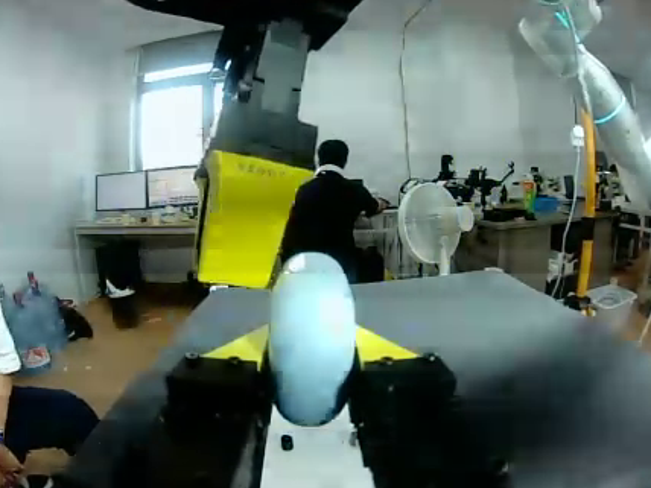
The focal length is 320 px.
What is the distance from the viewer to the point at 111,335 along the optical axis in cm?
179.4

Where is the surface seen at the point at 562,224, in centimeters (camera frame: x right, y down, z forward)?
(133.6, -6.7, 144.5)

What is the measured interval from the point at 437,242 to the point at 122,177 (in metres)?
2.558

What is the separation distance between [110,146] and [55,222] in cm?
105.5

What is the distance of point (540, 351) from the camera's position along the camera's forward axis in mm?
348

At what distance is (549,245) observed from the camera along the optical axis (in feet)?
4.682

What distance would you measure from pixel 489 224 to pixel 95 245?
3106mm

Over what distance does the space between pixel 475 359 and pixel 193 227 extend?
203.5 cm

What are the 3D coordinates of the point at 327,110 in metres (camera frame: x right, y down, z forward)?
(0.029, -1.232, 2.778)

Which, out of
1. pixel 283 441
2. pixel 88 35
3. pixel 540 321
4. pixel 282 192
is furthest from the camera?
pixel 88 35

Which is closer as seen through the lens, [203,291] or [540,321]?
[540,321]

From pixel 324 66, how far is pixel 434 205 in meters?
2.151

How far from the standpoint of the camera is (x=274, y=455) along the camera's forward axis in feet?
0.761

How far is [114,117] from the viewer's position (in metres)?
2.553

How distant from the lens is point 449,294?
608 mm

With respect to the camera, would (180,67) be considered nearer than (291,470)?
No

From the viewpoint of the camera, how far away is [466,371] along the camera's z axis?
34.4 cm

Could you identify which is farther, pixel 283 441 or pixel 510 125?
pixel 510 125

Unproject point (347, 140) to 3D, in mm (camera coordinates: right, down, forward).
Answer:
(208, -943, 2825)

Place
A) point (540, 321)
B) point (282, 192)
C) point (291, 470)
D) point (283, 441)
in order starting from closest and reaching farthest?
point (282, 192) → point (291, 470) → point (283, 441) → point (540, 321)

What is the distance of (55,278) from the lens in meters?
1.896

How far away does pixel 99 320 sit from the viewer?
6.512 feet

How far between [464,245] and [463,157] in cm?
138.7
